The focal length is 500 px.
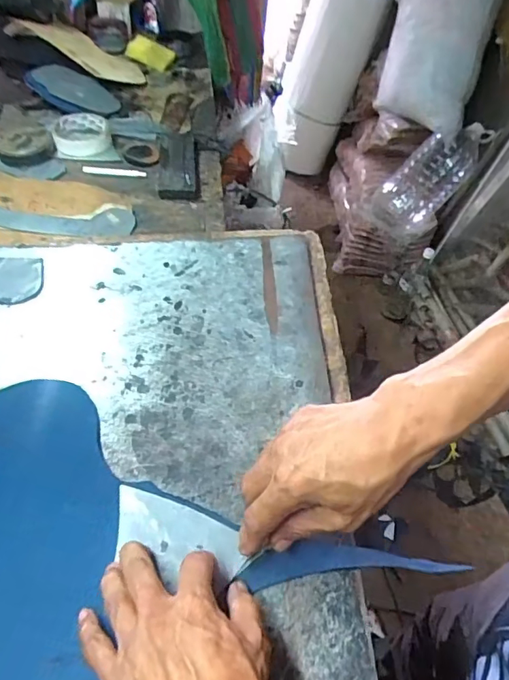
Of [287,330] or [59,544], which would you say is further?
[287,330]

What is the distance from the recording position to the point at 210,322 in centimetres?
52.3

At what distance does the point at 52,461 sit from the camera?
1.395ft

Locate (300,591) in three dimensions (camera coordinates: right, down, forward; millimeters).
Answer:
(34, 187, 372)

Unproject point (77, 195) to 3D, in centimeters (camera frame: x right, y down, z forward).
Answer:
(-24.0, -19.6, 67.6)

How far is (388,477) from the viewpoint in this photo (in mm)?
308

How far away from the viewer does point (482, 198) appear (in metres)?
1.702

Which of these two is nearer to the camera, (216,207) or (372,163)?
(216,207)

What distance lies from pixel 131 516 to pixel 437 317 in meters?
1.550

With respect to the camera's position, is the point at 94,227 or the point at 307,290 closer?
the point at 307,290

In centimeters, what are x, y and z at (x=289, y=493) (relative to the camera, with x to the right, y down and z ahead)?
(2.2, 9.7, 31.5)

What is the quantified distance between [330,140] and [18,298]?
186.2cm

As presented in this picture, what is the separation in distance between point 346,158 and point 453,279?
65.0 cm

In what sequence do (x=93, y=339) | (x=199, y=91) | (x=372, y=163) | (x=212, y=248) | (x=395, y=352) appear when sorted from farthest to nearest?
1. (x=372, y=163)
2. (x=395, y=352)
3. (x=199, y=91)
4. (x=212, y=248)
5. (x=93, y=339)

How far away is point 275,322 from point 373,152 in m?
1.646

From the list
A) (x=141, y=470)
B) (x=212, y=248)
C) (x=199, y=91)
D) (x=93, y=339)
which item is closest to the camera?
(x=141, y=470)

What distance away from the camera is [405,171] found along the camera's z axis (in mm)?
1669

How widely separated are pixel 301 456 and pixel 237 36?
1.017m

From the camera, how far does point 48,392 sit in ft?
1.520

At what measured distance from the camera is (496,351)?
316mm

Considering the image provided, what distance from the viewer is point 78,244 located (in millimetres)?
591

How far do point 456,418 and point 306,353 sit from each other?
209mm

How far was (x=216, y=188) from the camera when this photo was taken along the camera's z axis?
71.7cm
